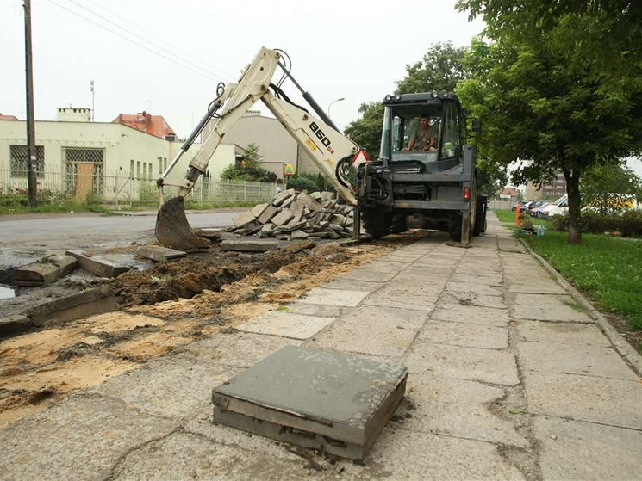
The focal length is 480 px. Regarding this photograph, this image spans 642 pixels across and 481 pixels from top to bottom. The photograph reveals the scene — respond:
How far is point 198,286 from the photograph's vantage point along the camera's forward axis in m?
5.29

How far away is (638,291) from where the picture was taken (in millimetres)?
5530

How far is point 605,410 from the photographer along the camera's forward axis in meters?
2.49

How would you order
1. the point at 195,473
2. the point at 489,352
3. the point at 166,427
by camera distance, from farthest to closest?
the point at 489,352, the point at 166,427, the point at 195,473

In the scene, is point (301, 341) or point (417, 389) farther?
point (301, 341)

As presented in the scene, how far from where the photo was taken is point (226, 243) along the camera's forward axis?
8.71 meters

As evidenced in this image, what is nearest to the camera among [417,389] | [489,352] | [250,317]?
[417,389]

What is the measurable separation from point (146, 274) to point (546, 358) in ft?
14.2

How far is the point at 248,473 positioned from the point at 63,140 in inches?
1231

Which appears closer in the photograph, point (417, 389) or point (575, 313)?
point (417, 389)

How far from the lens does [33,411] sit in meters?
2.30

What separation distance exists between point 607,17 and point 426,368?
158 inches

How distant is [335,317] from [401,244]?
23.2 feet

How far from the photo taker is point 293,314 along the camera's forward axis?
13.9 feet

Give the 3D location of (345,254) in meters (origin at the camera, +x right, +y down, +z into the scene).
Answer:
(0.43, 0.25, 8.59)

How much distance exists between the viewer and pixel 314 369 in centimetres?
250

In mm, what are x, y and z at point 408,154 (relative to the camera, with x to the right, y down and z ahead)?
(2003, -1962, 10910)

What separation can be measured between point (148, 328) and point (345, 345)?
1.52 metres

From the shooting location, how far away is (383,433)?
2.18 meters

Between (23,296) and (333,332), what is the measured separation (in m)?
3.13

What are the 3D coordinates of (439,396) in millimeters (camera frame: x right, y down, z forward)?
(647, 854, 2625)

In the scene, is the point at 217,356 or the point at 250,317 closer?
the point at 217,356

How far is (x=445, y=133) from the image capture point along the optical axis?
1071 cm
